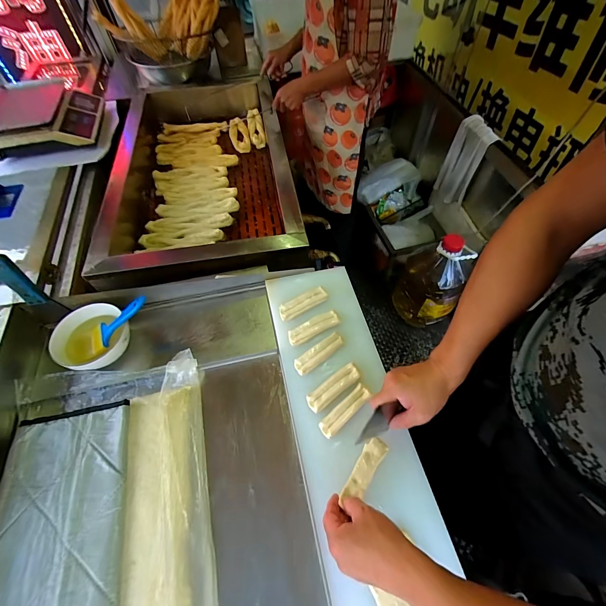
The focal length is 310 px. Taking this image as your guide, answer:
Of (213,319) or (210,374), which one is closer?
(210,374)

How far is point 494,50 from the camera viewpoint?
139.7 cm

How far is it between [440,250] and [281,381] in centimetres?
97.7

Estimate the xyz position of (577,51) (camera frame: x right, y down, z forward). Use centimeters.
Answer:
(99.5, -91.2, 112.0)

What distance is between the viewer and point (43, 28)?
4.140ft

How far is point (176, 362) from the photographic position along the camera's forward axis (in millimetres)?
537

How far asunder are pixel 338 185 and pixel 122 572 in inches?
49.19

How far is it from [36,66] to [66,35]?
0.668 feet

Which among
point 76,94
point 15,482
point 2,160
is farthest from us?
point 76,94

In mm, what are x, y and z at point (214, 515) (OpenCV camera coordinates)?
(-131, 315, 457)

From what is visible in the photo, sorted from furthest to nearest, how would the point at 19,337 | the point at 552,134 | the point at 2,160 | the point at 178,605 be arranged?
the point at 552,134 > the point at 2,160 > the point at 19,337 > the point at 178,605

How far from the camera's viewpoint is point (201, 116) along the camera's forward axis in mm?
1288

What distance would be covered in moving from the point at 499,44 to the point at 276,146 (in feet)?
3.78

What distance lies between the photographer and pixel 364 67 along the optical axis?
0.90 meters

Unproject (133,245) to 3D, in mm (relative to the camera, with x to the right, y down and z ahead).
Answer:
(-522, -178, 950)

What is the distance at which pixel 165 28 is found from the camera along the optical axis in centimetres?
116.6

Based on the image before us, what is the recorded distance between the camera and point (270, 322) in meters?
0.65

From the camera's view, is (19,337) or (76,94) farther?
(76,94)

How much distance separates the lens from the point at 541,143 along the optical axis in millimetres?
1384

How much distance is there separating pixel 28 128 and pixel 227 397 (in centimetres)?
103.6

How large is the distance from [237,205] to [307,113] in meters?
0.44

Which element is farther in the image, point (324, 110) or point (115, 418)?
point (324, 110)

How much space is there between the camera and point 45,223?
2.805 feet
